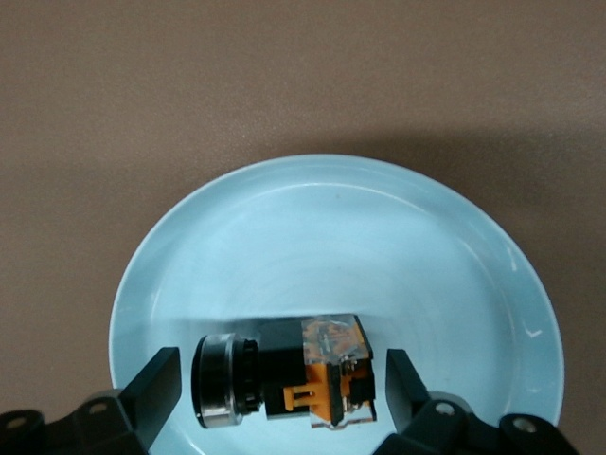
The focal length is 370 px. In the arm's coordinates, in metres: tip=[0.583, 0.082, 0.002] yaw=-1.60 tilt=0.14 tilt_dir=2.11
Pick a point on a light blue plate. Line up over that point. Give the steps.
Light blue plate: pixel (378, 237)
Spot straight below the gripper: (282, 370)
Gap right in the image ≈ 0.041 m
Gap up in the image ≈ 0.060 m
Image right, in the arm's axes = (cos(yaw), sin(yaw)) = (cos(-1.60), sin(-1.60)) = (-0.029, -1.000)
Image up, in the arm's axes = (-sin(yaw), cos(yaw)) = (1.000, -0.029)
Move = gap right × image right + gap up × image up = 0.041 × (-0.029, -1.000) + 0.060 × (1.000, -0.029) = (0.059, -0.043) m
Goal = tip + move = (0.583, 0.082) + (0.059, -0.043) = (0.642, 0.039) m
Length of the move = √(0.059² + (-0.043)²) = 0.073 m
Already lined up (within 0.02 m)? 0.073 ≥ 0.02, so no
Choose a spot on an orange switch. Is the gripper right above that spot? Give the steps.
Orange switch: pixel (293, 380)
Spot straight below the gripper: (282, 370)
Gap right in the image ≈ 0.010 m
Gap up in the image ≈ 0.013 m, ignoring height (the point only appears below the landing spot because of the viewpoint)
Image right, in the arm's axes = (cos(yaw), sin(yaw)) = (cos(-1.60), sin(-1.60)) = (-0.029, -1.000)
Image up, in the arm's axes = (-sin(yaw), cos(yaw)) = (1.000, -0.029)
Move = gap right × image right + gap up × image up = 0.010 × (-0.029, -1.000) + 0.013 × (1.000, -0.029) = (0.013, -0.010) m
Goal = tip + move = (0.583, 0.082) + (0.013, -0.010) = (0.596, 0.072) m
Length of the move = √(0.013² + (-0.010)²) = 0.016 m
Lined up (within 0.02 m)? 0.016 < 0.02, so yes
